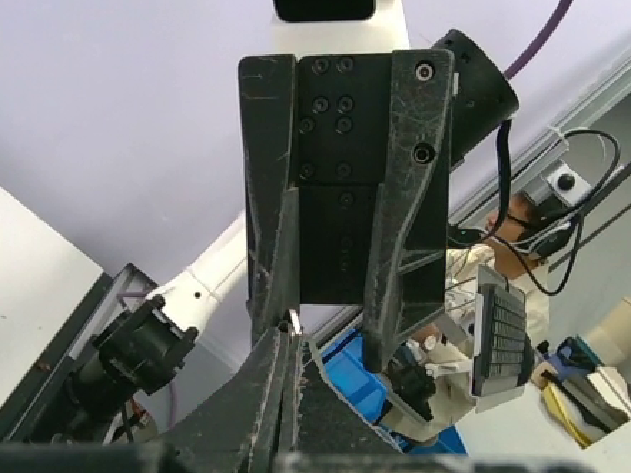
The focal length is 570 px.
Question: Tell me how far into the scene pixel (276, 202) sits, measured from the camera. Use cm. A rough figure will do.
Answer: 19 centimeters or so.

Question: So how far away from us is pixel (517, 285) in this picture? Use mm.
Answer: 972 millimeters.

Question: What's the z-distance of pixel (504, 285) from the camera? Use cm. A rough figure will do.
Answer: Around 85 centimeters.

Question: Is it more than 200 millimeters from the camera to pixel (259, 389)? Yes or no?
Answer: no

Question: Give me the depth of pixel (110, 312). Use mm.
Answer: It's roughly 747 millimeters from the lens.

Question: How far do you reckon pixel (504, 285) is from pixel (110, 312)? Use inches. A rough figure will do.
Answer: 22 inches

